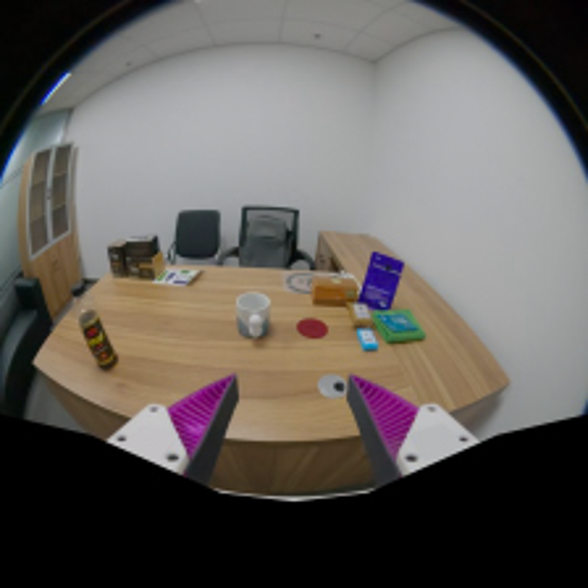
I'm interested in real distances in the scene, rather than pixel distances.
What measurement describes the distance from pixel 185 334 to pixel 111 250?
23.39 inches

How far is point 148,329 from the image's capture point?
0.567m

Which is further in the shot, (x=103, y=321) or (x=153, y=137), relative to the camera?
(x=153, y=137)

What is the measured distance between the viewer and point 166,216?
5.998 ft

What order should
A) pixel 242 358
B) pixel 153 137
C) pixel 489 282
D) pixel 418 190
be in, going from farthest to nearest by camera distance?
pixel 153 137, pixel 418 190, pixel 489 282, pixel 242 358

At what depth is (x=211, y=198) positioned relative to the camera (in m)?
1.813

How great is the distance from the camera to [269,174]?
1.767 m

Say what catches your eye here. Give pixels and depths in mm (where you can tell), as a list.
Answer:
- clear cup (253, 316)
- worktop (185, 355): 511 mm
- dark bottle (95, 339)
- blue box (384, 276): 748 mm

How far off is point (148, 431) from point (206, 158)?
2104 millimetres

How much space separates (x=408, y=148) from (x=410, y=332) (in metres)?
1.253

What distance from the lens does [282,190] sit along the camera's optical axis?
1.849m

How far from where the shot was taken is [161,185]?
1.671m

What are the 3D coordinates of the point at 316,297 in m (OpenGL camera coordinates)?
(0.070, -0.017, -0.771)

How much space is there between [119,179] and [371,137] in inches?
96.99

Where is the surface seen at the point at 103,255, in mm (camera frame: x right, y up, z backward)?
(-2194, 421, -1886)

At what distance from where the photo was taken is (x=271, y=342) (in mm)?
602

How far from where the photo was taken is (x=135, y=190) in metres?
1.635
